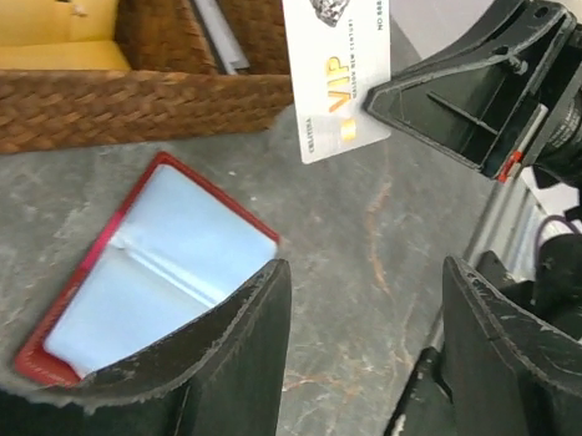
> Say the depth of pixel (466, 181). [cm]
roughly 63.1 cm
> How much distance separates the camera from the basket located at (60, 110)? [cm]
roughly 28.6 cm
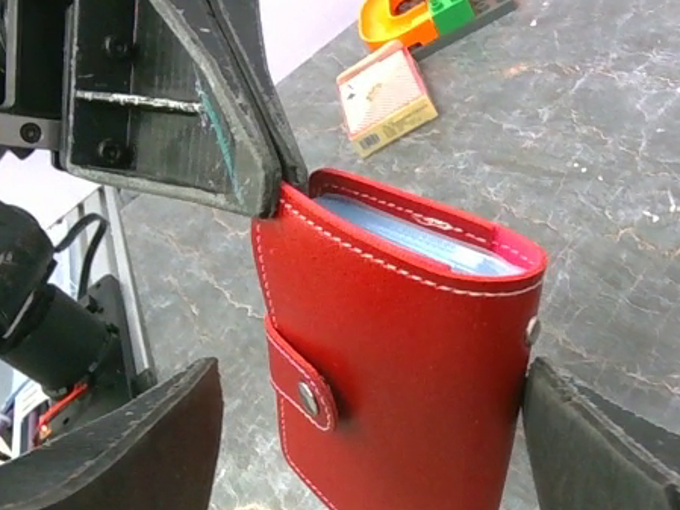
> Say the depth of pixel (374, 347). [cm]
roughly 14.1 cm
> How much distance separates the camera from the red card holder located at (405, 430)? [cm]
roughly 14.4 cm
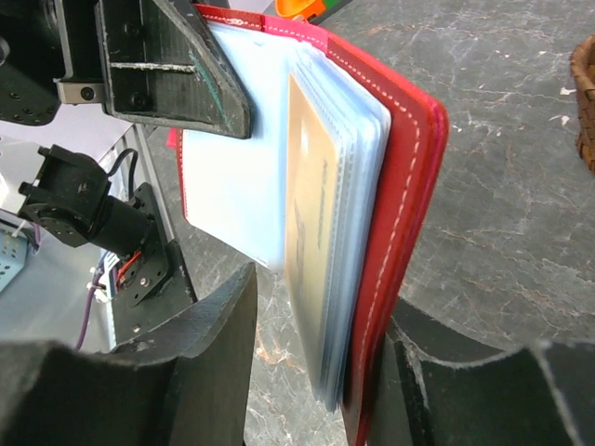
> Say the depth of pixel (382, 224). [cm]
roughly 7.7 cm
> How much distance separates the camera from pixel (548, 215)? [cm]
roughly 24.9 cm
